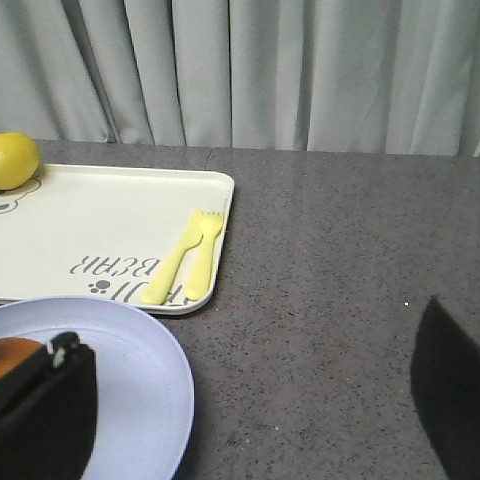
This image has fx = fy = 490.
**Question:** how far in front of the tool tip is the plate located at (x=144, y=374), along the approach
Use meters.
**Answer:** about 0.210 m

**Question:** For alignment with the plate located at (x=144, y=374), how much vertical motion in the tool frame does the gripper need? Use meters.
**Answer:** down 0.162 m

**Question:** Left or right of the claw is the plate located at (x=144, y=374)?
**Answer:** left

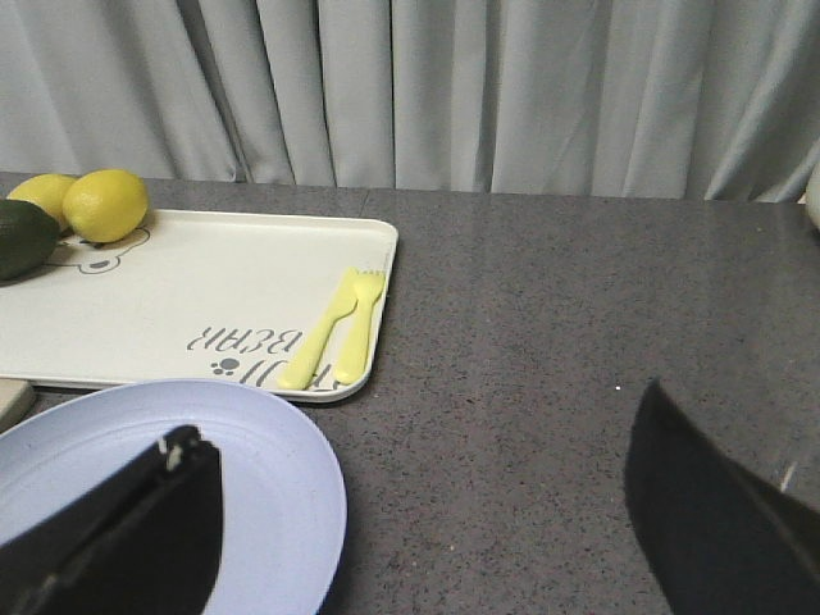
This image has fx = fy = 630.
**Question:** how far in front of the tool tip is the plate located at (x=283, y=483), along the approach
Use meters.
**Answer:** about 0.208 m

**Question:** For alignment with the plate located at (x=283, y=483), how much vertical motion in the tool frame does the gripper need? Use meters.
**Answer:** down 0.163 m

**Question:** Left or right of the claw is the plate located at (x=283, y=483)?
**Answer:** left

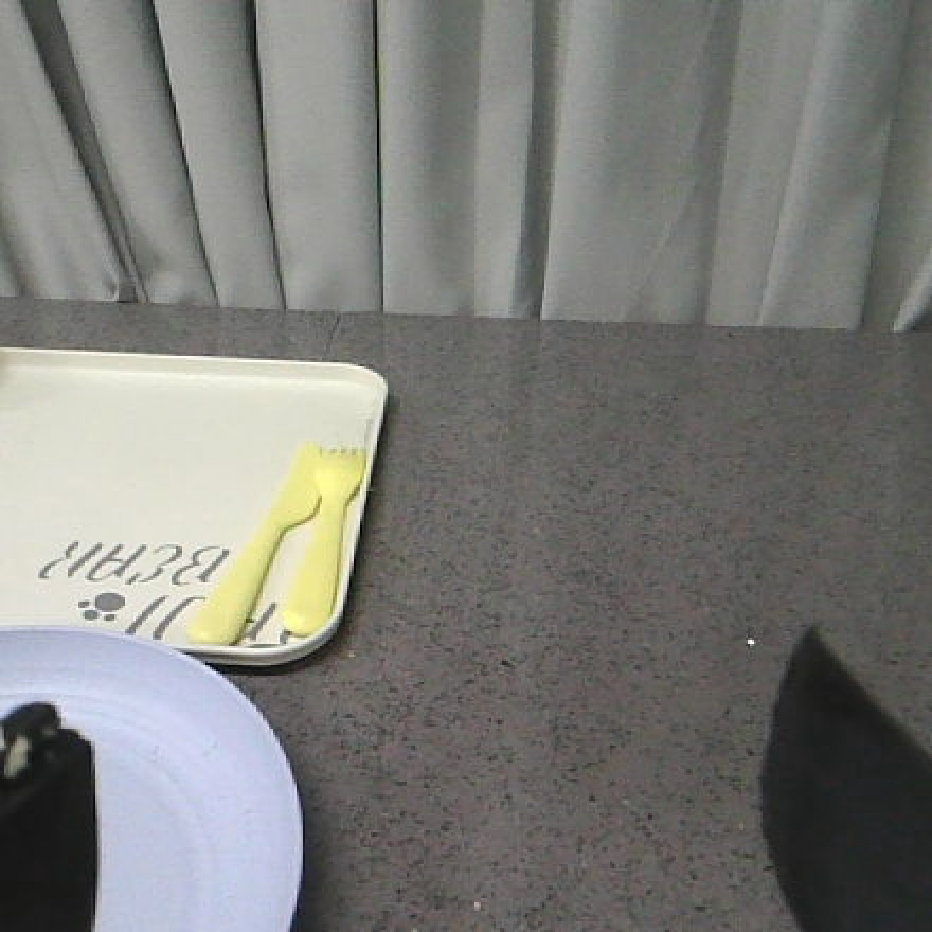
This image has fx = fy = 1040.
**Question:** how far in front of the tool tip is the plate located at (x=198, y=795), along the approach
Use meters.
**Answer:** about 0.210 m

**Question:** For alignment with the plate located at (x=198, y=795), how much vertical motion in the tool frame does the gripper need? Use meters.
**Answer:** down 0.162 m

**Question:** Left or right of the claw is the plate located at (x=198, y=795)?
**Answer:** left

